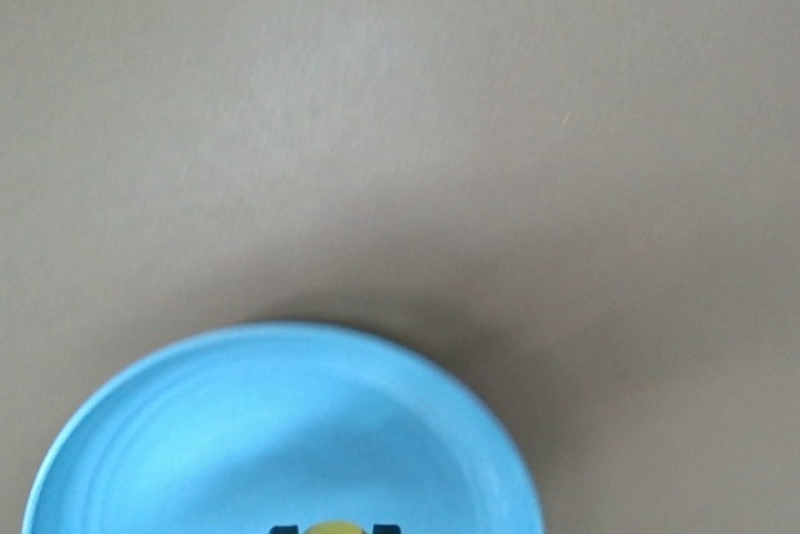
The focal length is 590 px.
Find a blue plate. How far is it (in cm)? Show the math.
Pixel: (245, 429)
Endpoints: (32, 489), (521, 463)
Apparent span = √((521 − 32)² + (489 − 463)²) = 490 px
Actual span ≈ 17.8 cm
Depth = focal length × actual span ÷ apparent span = 590 × 17.8 ÷ 490 = 21.4 cm
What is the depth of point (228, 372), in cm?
22.3
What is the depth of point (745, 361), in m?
0.240
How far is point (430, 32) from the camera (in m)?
0.208
